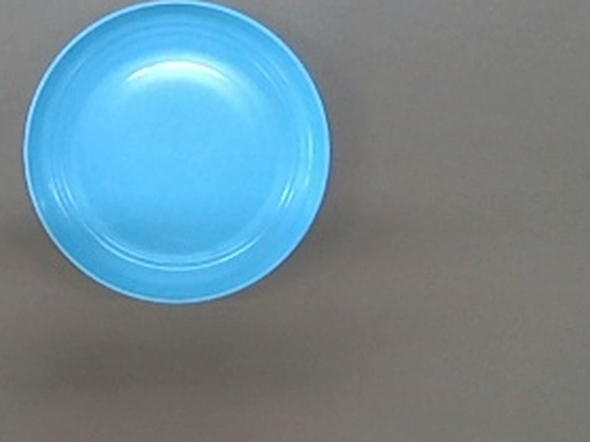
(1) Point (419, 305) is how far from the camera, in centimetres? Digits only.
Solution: 59.9
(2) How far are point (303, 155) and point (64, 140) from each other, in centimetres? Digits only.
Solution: 15.8
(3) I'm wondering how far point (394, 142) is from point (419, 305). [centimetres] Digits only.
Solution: 11.8
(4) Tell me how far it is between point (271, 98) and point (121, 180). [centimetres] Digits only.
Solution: 11.3
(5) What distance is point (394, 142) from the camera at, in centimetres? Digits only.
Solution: 57.2
